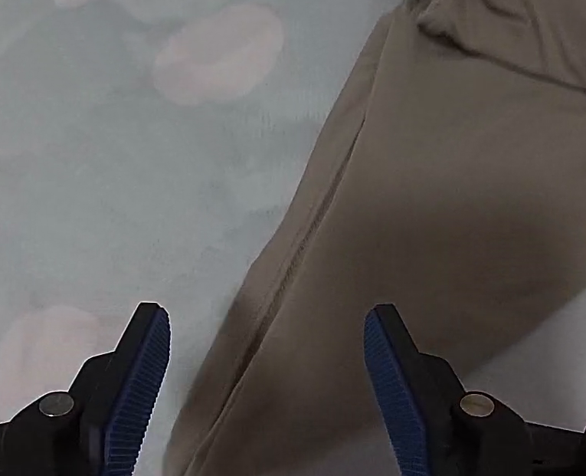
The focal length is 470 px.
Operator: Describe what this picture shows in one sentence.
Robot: Two dark gripper fingers with blue inner pads are spread apart above a brown cloth lying on a pale blue-grey surface with light pinkish spots.
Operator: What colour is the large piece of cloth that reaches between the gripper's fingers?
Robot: The cloth is brown.
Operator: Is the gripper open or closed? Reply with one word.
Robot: Open
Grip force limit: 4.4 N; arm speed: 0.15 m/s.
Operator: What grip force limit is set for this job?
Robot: 4.4 N
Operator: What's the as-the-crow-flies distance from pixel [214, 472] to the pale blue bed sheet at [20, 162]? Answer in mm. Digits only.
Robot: 170
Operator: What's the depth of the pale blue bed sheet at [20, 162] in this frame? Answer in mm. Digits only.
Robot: 204
